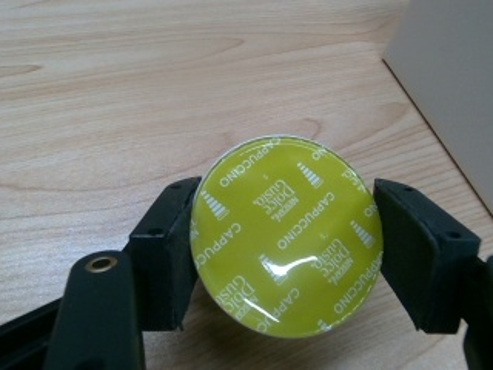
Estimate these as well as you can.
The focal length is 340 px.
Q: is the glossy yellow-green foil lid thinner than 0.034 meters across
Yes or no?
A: No.
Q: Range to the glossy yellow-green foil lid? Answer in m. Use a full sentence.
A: The camera is separated from the glossy yellow-green foil lid by 0.075 meters.
